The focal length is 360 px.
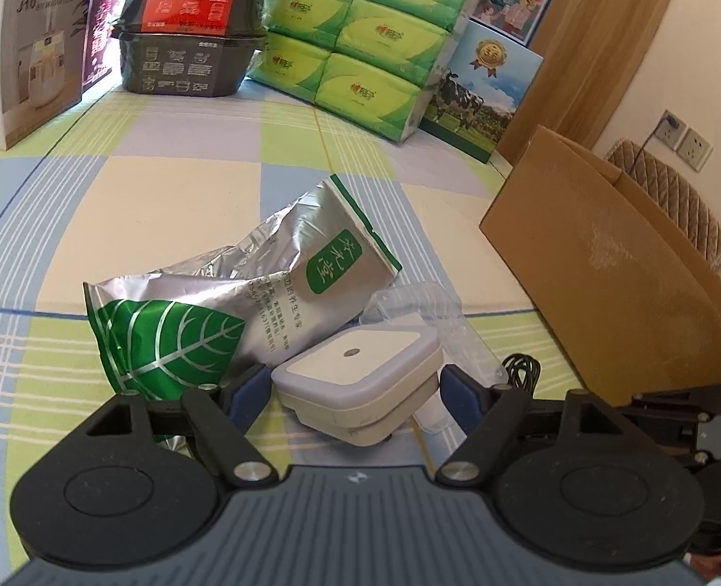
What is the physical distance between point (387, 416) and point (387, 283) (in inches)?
4.88

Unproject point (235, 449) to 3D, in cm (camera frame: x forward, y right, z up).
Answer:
(6.7, -2.6, -3.4)

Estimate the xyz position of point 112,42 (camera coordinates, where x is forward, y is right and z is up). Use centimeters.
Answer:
(30.4, -34.2, 34.3)

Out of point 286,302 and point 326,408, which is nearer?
point 326,408

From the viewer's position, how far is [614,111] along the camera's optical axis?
0.71 m

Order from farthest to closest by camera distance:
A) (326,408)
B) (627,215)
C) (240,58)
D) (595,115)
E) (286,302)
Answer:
(595,115), (240,58), (627,215), (286,302), (326,408)

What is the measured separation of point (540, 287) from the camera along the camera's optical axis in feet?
0.95

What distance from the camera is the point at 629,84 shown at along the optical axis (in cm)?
64.0

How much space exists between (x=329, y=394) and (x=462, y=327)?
0.496ft

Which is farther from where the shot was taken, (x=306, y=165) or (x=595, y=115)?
(x=595, y=115)

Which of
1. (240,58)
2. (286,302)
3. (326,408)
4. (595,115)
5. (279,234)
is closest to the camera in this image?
(326,408)

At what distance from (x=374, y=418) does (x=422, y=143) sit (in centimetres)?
44.6

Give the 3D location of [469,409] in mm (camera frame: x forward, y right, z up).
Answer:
(112, 37, -40)

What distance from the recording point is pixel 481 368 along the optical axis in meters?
0.23

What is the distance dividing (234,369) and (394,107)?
0.38 metres

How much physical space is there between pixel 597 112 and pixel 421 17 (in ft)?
2.29

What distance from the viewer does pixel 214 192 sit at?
0.25 metres

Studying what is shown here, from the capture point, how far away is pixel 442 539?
45 millimetres

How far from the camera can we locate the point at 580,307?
251 millimetres

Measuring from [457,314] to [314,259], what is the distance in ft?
0.42

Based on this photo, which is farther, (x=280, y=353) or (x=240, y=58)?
(x=240, y=58)

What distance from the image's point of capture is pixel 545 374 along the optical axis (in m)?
0.24

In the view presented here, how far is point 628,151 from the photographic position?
655 millimetres
